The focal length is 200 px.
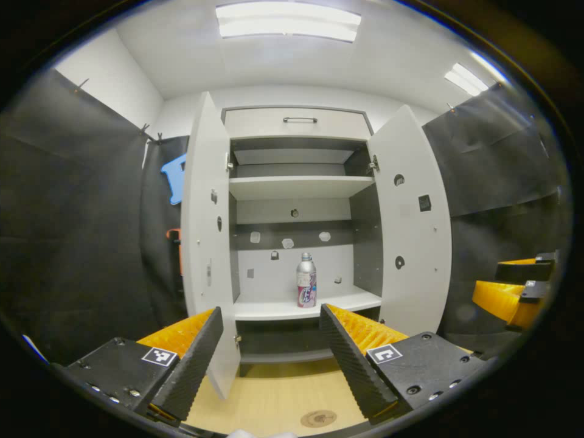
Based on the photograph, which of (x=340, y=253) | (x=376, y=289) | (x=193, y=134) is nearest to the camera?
(x=193, y=134)

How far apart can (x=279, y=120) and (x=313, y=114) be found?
12.0 cm

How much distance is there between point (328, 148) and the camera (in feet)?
2.070

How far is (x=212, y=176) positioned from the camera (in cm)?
35.5

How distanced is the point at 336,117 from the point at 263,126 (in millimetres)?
250

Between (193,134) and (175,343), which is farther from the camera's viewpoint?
(193,134)

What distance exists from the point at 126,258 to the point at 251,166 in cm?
78.7

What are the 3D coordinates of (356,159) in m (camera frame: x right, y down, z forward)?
(0.245, -0.252, 0.668)

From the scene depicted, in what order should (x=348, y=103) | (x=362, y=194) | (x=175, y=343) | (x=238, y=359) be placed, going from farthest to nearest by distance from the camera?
1. (x=348, y=103)
2. (x=362, y=194)
3. (x=238, y=359)
4. (x=175, y=343)

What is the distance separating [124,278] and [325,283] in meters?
0.936

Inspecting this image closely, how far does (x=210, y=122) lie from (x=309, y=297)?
58.0 centimetres

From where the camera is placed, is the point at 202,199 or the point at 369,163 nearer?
the point at 202,199

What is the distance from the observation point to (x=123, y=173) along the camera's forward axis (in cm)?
67.6

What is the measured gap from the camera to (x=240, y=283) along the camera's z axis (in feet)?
2.313

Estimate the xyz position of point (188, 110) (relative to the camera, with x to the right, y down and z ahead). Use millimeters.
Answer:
(-897, -1129, 1315)

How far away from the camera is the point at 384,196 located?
518 mm

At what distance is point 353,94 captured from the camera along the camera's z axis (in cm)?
169.8

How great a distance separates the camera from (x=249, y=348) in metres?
0.507

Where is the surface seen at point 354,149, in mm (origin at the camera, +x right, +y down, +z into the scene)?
(234, -284, 644)

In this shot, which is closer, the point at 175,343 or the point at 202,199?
the point at 175,343

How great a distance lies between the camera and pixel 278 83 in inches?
61.68

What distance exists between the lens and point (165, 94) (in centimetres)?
125.6

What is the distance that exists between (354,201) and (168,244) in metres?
0.942
